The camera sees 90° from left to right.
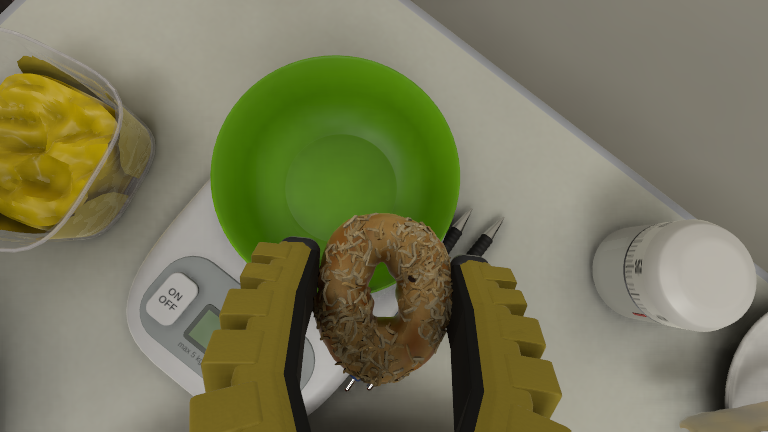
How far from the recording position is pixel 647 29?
51.7cm

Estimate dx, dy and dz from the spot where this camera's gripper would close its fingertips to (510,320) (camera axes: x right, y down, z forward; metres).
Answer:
(0.034, 0.001, -0.017)

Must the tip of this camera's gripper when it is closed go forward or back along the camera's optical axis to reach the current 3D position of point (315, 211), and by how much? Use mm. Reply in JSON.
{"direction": "forward", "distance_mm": 96}

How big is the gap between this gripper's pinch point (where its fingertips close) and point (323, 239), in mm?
101

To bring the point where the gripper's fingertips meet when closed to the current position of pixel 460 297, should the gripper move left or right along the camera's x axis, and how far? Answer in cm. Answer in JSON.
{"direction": "right", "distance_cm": 2.3}

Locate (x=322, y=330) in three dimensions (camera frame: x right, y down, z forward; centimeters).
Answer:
(-1.9, 3.5, 11.8)

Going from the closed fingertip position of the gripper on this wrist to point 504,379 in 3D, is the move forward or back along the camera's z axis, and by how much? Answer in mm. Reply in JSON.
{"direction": "back", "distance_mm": 33}

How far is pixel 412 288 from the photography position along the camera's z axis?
0.119 m

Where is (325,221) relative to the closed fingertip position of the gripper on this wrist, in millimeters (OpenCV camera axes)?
(-32, -23, 95)

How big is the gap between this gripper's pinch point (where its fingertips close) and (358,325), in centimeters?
1.0

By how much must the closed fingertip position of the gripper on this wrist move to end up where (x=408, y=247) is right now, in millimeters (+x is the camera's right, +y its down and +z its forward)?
(8, -16, 2)

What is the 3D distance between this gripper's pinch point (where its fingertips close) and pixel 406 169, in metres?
0.113

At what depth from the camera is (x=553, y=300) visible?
0.855 ft

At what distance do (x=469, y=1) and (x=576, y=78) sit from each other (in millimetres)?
231

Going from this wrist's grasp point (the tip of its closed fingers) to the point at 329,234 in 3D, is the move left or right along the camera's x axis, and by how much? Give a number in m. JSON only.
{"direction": "left", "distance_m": 0.030}

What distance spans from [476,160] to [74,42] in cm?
28.5

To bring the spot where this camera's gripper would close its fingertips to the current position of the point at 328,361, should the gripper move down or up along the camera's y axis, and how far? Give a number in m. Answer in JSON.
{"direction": "down", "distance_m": 0.058}

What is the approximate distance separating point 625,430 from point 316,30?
13.45 inches

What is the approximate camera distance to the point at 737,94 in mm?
511

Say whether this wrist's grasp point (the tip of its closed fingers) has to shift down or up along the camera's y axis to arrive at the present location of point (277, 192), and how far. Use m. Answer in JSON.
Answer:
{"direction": "up", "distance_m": 0.039}
